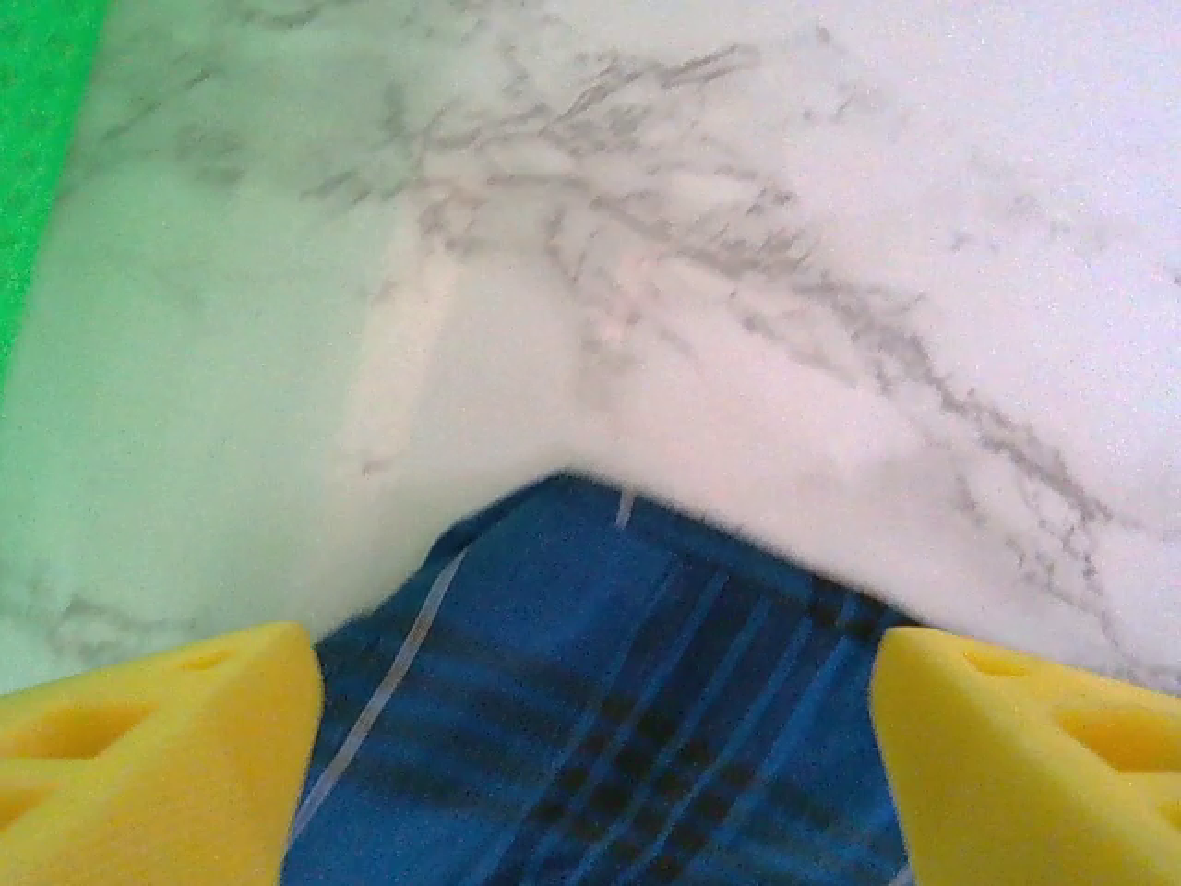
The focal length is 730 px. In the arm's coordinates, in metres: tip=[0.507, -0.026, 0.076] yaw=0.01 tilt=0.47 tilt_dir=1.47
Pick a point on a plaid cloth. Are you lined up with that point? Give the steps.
Plaid cloth: at (604, 693)
Going straight down, the gripper lands at: (582, 570)
Offset right in the picture ≈ 0.005 m
Offset up in the picture ≈ -0.026 m
Picture right, in the arm's axes = (cos(yaw), sin(yaw)) = (cos(0.01), sin(0.01)) = (1.000, 0.010)
Picture up, in the arm's axes = (-sin(yaw), cos(yaw)) = (-0.010, 1.000)
Move = offset right * picture right + offset up * picture up = 0.005 * (1.000, 0.010) + (-0.026) * (-0.010, 1.000) = (0.005, -0.026) m
New position = tip + move = (0.507, -0.026) + (0.005, -0.026) = (0.512, -0.052) m
Length of the move = sqrt(0.005^2 + (-0.026)^2) = 0.026 m
Lined up (within 0.02 m)? 0.026 >= 0.02, so no
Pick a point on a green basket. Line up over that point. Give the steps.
Green basket: at (47, 35)
Going straight down, the gripper lands at: (582, 570)
Offset right in the picture ≈ -0.098 m
Offset up in the picture ≈ 0.101 m
Picture right, in the arm's axes = (cos(yaw), sin(yaw)) = (cos(0.01), sin(0.01)) = (1.000, 0.010)
Picture up, in the arm's axes = (-sin(yaw), cos(yaw)) = (-0.010, 1.000)
Move = offset right * picture right + offset up * picture up = -0.098 * (1.000, 0.010) + 0.101 * (-0.010, 1.000) = (-0.099, 0.100) m
New position = tip + move = (0.507, -0.026) + (-0.099, 0.100) = (0.408, 0.074) m
Length of the move = sqrt((-0.099)^2 + 0.100^2) = 0.141 m
Lined up already (within 0.02 m)? 0.141 >= 0.02, so no
